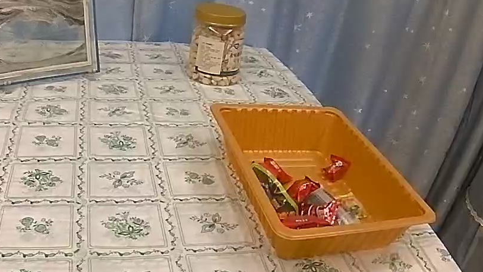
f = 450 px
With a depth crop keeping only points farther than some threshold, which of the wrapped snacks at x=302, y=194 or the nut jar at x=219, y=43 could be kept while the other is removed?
the nut jar
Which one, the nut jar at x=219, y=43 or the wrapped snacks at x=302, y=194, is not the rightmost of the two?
the nut jar
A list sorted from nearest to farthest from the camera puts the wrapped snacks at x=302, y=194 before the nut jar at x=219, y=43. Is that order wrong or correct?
correct
